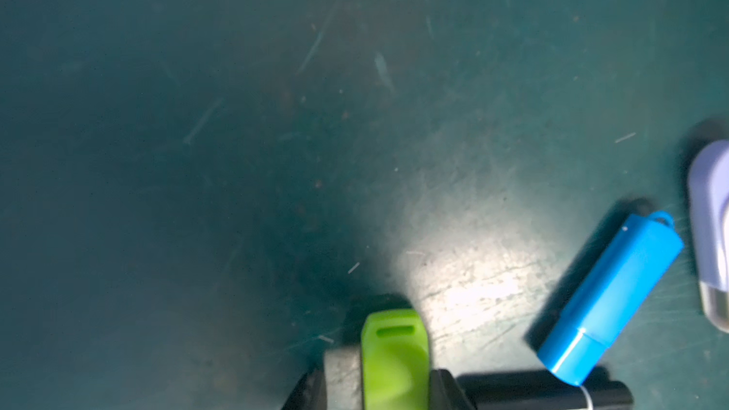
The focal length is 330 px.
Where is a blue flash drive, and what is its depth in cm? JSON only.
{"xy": [644, 248], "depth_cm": 9.2}
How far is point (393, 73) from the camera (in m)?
0.08
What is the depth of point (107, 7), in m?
0.07
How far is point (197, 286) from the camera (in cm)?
8.4
